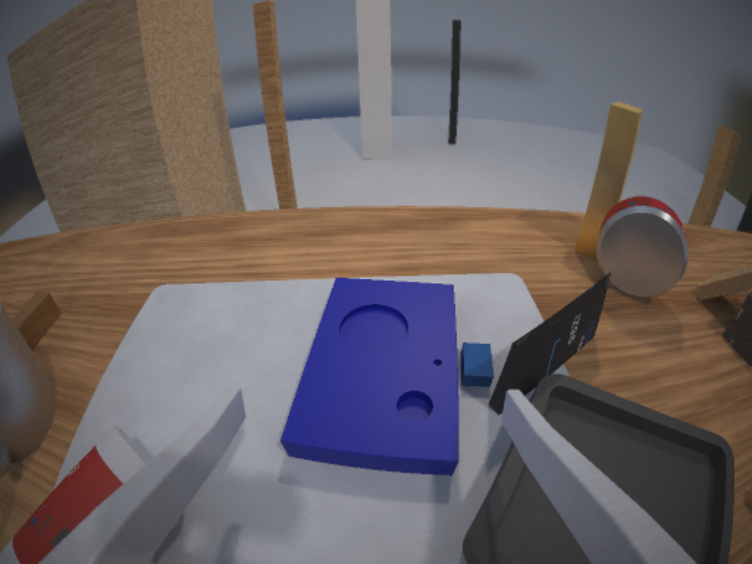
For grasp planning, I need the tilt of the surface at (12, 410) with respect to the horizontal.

roughly 85 degrees

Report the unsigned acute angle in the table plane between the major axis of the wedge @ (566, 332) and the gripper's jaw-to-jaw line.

roughly 31 degrees

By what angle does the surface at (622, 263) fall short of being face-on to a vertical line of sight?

roughly 90 degrees

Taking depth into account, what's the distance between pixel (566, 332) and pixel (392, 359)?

roughly 4 inches

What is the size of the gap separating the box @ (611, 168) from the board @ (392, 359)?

roughly 6 inches

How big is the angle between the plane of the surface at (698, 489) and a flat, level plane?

roughly 0 degrees

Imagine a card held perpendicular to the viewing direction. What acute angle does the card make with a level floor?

roughly 52 degrees

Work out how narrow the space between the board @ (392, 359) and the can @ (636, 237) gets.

roughly 5 inches

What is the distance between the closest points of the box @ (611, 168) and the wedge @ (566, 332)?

roughly 4 inches

